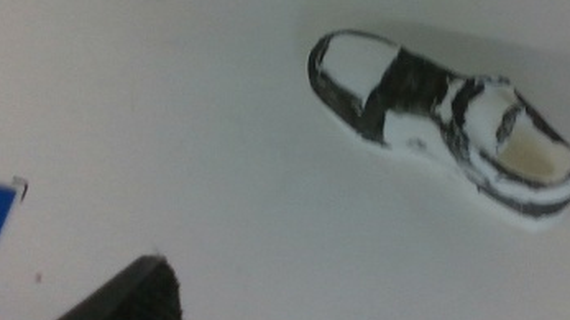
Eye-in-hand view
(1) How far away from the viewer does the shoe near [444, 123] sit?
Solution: 0.376 metres
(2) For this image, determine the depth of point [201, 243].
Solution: 0.415 metres
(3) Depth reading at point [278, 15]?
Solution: 0.463 metres
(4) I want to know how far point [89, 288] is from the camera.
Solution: 0.408 metres
